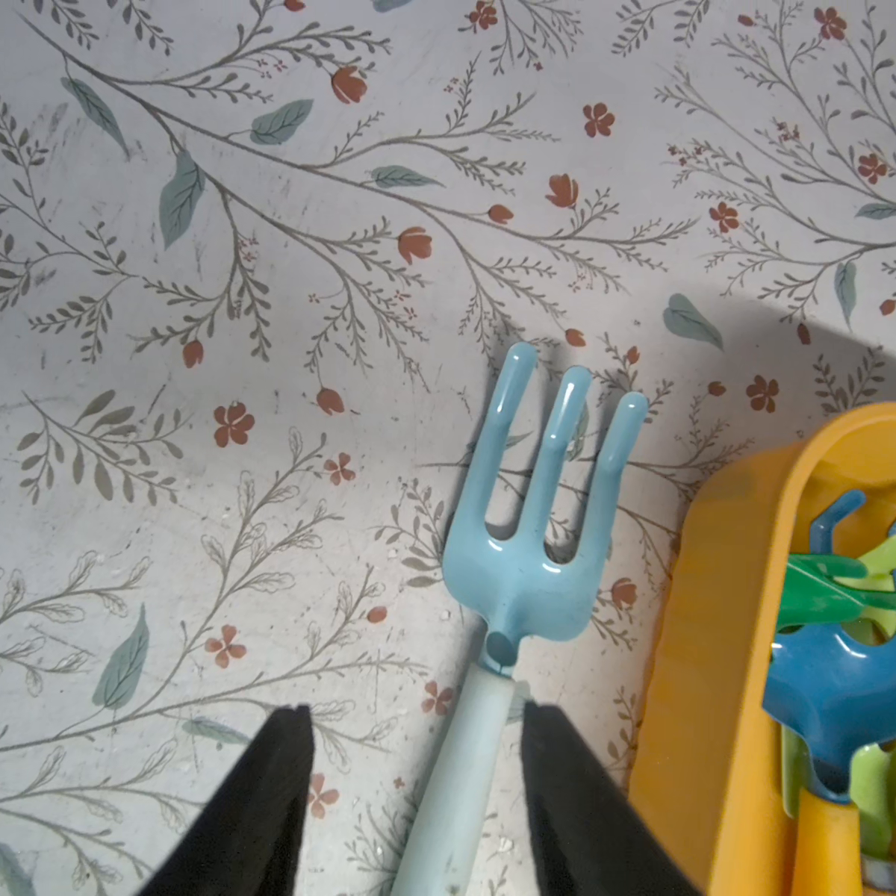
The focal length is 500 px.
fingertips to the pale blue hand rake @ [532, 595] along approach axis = 9 cm
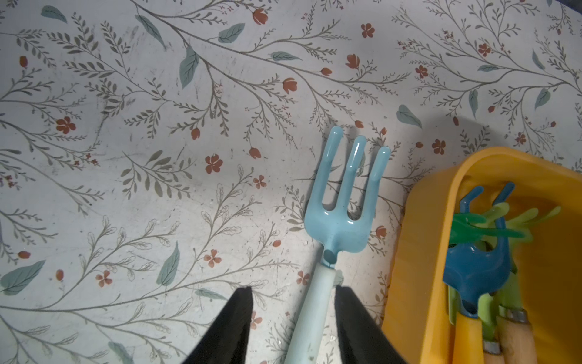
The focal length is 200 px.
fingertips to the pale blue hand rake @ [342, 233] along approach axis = 9 cm
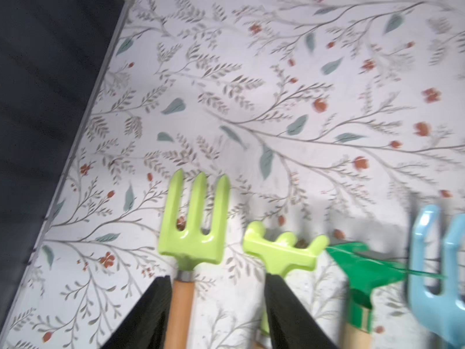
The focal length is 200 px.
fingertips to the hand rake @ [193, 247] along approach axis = 9 cm
